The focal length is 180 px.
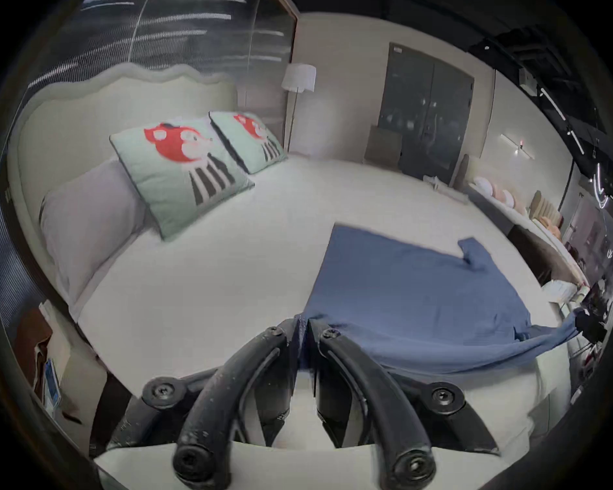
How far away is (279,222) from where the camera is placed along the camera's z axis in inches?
19.57

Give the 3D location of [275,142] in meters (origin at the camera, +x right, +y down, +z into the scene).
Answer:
(-0.184, -0.610, 0.983)

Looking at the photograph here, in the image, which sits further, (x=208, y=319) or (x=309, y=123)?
(x=309, y=123)

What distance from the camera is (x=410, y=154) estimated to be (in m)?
2.330

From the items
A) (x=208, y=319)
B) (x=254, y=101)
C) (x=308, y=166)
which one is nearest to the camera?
(x=208, y=319)

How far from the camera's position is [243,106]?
1307 mm

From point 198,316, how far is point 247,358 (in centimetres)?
25.4

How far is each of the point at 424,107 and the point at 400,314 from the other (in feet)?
10.018

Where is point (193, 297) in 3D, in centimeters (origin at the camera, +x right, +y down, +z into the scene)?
(-20.2, 9.4, 28.2)

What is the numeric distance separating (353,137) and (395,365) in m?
2.823

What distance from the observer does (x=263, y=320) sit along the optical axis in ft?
0.884

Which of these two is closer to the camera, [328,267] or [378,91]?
[328,267]

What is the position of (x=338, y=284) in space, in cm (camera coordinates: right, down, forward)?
(6.1, 7.6, 34.2)

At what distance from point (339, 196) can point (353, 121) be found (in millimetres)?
2285

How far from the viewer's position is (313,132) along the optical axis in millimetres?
2419

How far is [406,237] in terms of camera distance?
50.2 centimetres

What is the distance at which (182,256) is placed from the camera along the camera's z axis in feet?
1.165

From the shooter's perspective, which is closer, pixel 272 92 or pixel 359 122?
pixel 272 92

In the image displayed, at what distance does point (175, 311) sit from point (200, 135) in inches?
22.32

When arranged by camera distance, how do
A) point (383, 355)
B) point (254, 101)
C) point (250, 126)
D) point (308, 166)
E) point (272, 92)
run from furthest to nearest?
point (272, 92), point (254, 101), point (308, 166), point (250, 126), point (383, 355)

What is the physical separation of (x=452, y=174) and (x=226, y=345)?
352.0 centimetres

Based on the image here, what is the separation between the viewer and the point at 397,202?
720 millimetres

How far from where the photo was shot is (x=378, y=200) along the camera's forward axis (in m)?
0.698
